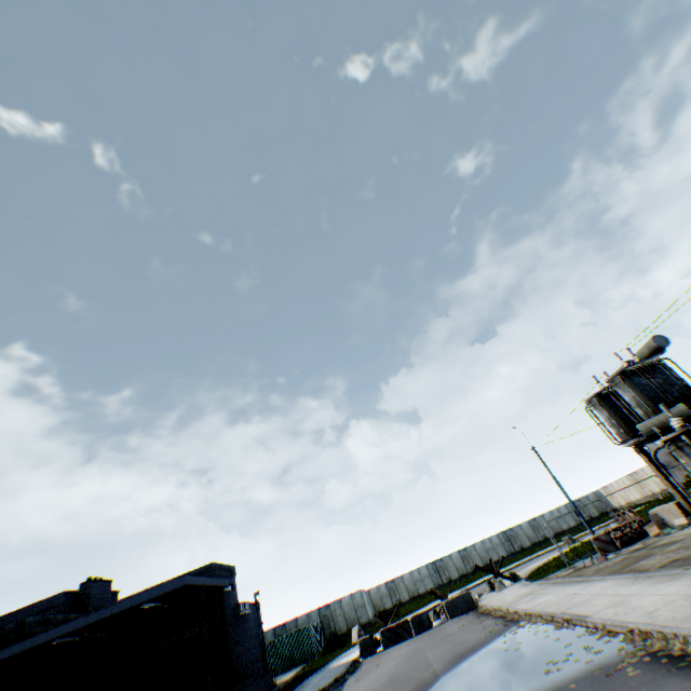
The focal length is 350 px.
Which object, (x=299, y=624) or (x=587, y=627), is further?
(x=299, y=624)

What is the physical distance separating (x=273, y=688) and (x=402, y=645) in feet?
32.0

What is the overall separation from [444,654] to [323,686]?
252 inches

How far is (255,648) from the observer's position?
2342 cm

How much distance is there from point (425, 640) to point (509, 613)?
15.7ft

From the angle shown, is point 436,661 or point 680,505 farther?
point 680,505

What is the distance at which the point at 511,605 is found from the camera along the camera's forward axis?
14.5 meters

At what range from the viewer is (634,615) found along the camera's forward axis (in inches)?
288

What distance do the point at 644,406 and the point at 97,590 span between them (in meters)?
33.4

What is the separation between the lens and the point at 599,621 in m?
8.01

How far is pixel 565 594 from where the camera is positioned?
12.1 metres

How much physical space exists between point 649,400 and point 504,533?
136 ft

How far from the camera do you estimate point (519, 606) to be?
44.3 feet

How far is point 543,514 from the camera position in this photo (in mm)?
49812

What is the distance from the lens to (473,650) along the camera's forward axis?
11.1m

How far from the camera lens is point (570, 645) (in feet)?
26.1

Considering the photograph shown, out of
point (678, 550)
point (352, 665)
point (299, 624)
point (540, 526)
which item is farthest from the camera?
point (540, 526)

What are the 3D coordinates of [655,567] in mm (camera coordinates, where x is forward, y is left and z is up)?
(10461, -9398, -6718)

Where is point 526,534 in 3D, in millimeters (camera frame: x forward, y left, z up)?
(48594, -25436, -26651)

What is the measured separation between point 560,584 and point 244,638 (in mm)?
19644

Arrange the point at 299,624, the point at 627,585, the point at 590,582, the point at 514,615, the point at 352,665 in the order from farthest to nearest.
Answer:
1. the point at 299,624
2. the point at 352,665
3. the point at 514,615
4. the point at 590,582
5. the point at 627,585

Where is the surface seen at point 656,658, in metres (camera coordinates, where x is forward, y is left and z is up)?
(5.74, -5.18, -5.19)

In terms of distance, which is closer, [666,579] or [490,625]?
[666,579]
